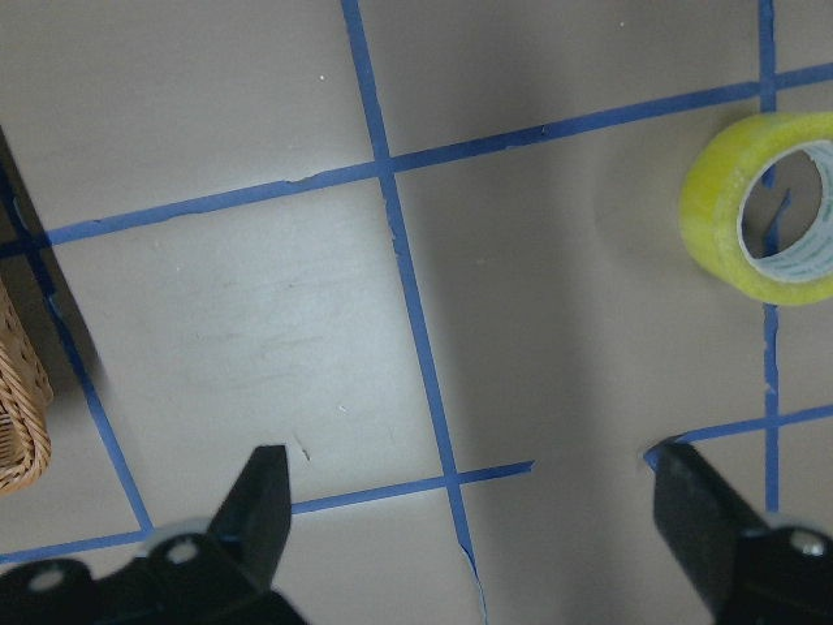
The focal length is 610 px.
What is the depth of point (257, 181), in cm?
38.0
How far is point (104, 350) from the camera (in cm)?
41.6
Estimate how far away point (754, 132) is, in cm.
34.2
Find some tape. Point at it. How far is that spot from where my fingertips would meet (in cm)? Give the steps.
Where the fingertips would meet: at (470, 458), depth ≈ 15.9 cm
Tape: at (794, 276), depth ≈ 35.9 cm
Ahead = object depth - fingertip depth = 35.9 - 15.9 = 20.0 cm
Right of the fingertips ≈ 20.5 cm
Down from the fingertips ≈ -5.9 cm
Straight-line distance = sqrt(ahead^2 + right^2 + down^2) = sqrt(20.0^2 + 20.5^2 + (-5.9)^2) = 29.2 cm
